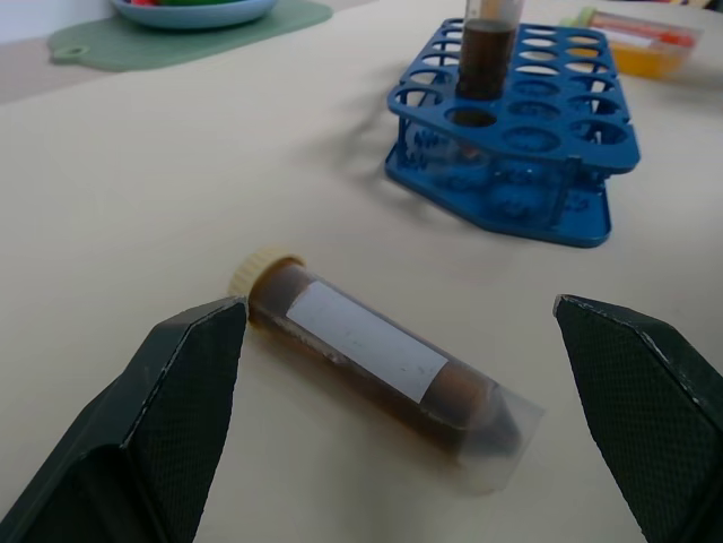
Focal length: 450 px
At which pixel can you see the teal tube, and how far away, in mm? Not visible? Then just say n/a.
n/a
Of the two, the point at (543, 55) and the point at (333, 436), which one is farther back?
The point at (543, 55), I'd say.
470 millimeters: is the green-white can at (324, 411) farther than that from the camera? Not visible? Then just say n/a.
n/a
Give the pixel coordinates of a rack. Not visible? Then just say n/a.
(515, 125)
